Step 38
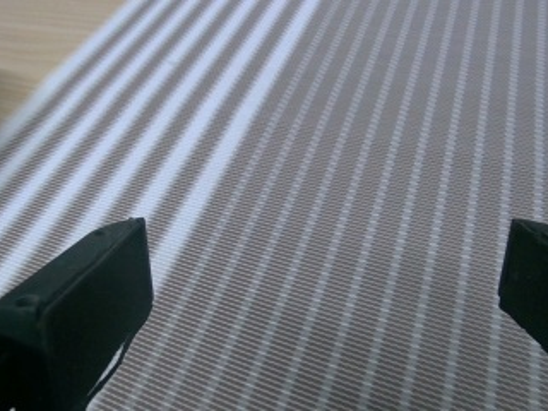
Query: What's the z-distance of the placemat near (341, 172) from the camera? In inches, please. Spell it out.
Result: Seven inches
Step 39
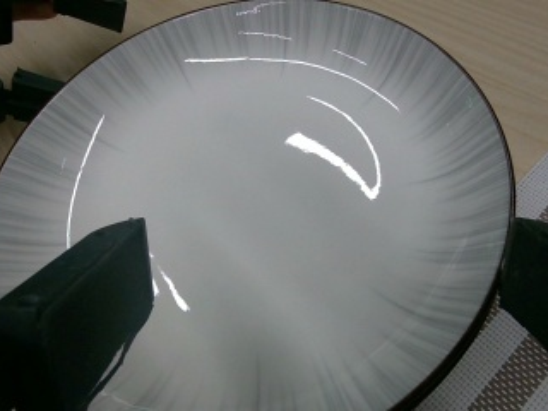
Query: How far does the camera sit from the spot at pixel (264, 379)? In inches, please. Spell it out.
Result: Five inches
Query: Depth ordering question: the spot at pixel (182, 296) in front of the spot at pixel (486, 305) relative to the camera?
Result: No
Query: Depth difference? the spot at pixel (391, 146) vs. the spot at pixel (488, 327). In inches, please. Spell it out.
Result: One inch
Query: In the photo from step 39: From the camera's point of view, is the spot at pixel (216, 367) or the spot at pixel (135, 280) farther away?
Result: The spot at pixel (216, 367)
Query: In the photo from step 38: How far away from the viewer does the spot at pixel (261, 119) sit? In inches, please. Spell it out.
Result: Eight inches
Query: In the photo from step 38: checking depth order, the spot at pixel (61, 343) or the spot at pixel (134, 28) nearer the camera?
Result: The spot at pixel (61, 343)
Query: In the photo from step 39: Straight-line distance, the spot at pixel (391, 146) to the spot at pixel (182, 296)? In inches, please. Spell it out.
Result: Four inches
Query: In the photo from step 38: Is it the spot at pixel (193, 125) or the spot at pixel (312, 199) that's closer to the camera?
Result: The spot at pixel (312, 199)
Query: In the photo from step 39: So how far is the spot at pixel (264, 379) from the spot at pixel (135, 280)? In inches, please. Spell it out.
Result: Three inches
